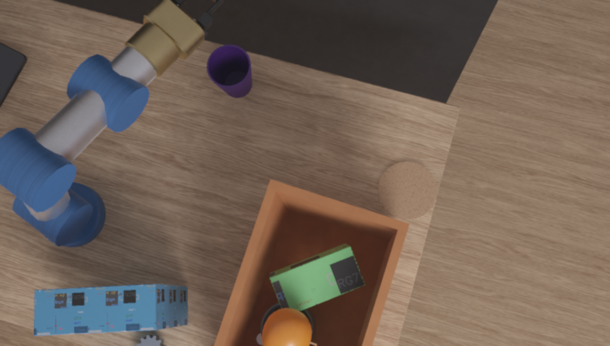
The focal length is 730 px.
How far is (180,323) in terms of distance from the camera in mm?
1152

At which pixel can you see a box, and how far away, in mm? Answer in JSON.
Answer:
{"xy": [317, 278], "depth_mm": 1043}

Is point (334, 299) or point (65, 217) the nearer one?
point (65, 217)

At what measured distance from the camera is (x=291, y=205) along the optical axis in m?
1.134

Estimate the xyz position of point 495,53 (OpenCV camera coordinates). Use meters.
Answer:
(0.507, -0.316, 1.947)

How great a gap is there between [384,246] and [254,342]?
0.862 feet

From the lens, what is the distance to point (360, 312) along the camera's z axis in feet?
3.905

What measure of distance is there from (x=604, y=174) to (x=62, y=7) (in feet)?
4.464

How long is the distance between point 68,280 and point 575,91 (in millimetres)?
1358

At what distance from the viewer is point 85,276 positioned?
4.030 ft

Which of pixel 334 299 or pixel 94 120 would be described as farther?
pixel 334 299

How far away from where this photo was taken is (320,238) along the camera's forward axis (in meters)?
1.214

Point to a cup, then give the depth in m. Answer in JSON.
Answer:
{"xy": [231, 70], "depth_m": 1.262}

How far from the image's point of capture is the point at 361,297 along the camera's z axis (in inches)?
47.01

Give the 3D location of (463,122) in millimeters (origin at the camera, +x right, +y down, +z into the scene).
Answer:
(415, -131, 1920)

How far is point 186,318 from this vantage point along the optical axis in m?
1.195

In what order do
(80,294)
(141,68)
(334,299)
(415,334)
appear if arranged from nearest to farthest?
1. (80,294)
2. (141,68)
3. (334,299)
4. (415,334)

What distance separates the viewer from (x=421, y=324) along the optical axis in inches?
72.42

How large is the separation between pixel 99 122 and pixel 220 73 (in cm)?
25.6
